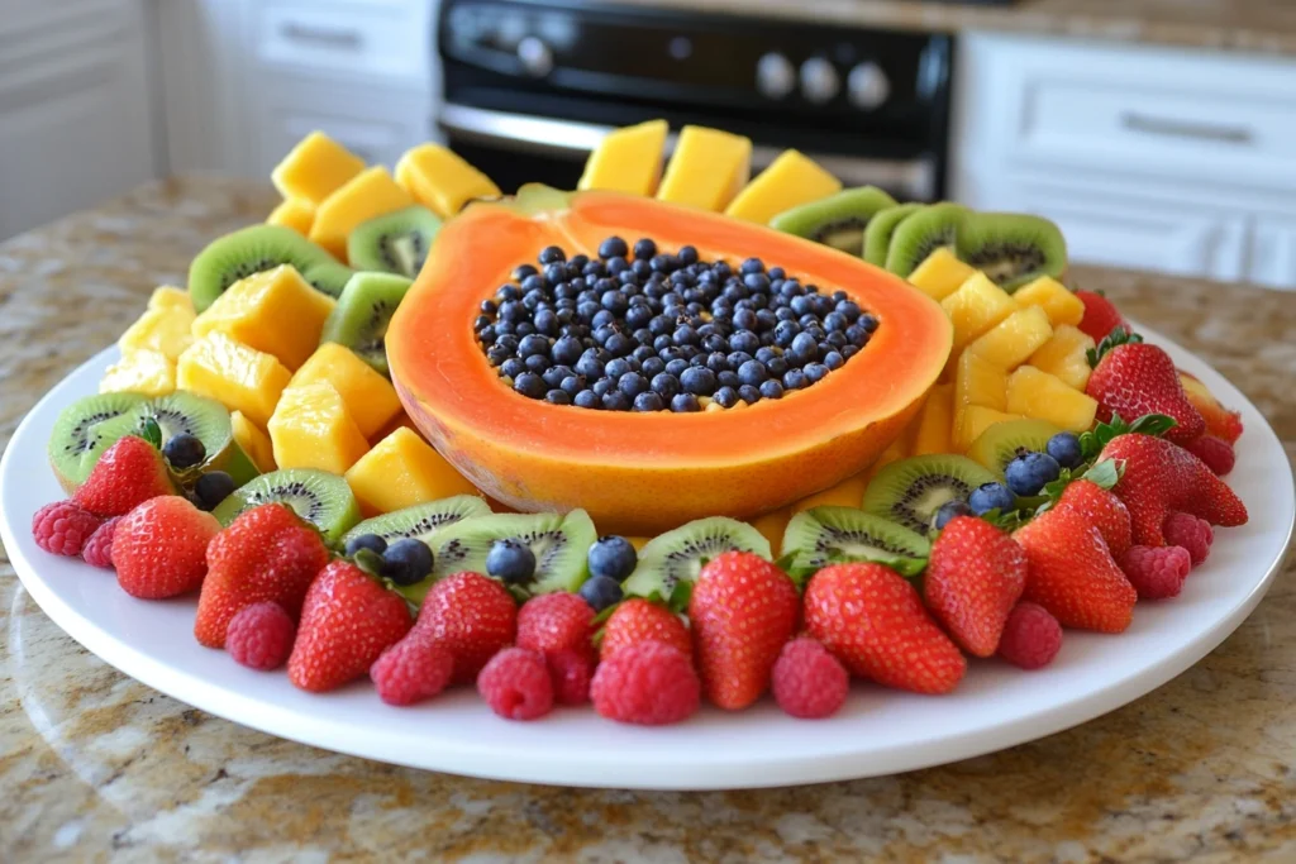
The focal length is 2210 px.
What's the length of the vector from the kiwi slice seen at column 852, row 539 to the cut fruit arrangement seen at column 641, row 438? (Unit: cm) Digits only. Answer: 7.0
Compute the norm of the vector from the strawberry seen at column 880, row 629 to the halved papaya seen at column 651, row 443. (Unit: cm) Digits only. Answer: 10.8
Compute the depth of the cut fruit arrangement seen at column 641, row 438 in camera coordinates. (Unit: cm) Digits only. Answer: 66.1
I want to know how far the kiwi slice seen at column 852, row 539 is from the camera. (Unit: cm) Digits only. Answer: 64.9
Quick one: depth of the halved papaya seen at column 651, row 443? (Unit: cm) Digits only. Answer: 65.8
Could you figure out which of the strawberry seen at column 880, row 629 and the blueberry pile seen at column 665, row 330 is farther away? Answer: blueberry pile
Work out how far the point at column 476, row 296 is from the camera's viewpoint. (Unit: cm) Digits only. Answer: 73.9
